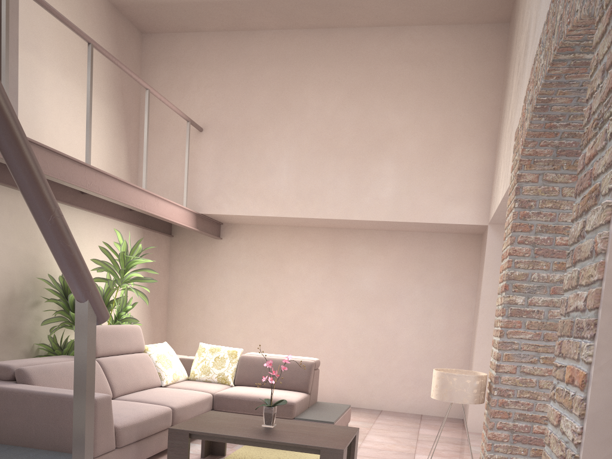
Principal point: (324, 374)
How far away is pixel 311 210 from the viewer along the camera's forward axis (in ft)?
20.2

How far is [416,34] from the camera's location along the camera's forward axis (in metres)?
5.73

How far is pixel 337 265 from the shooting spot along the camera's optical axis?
683cm

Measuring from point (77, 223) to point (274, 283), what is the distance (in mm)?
2448

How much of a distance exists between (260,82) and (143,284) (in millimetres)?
2720

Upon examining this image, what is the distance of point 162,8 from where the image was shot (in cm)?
576

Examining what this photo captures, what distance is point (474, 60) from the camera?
18.5 ft

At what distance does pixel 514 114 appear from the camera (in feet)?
13.6

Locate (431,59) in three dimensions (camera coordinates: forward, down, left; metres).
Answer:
(5.73, -3.33, -1.14)

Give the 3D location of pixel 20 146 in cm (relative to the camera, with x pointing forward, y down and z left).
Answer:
(90, -38, 50)

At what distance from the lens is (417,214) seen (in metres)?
5.92

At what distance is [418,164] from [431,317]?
1.79 m

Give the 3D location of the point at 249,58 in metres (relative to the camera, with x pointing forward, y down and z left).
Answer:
(6.12, -3.57, 0.85)

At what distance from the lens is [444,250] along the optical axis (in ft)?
21.5

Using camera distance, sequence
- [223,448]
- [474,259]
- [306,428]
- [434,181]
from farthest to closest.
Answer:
[474,259], [434,181], [223,448], [306,428]

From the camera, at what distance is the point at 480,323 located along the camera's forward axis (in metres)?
5.82

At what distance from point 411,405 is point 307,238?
249 centimetres

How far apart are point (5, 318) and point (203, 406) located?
1.82 m

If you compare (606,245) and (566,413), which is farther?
(566,413)

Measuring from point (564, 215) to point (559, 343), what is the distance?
2006 mm

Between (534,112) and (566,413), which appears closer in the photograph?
(566,413)

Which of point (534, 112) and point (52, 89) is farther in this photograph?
point (52, 89)

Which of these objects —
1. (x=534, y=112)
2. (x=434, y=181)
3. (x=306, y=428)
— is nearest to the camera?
(x=534, y=112)
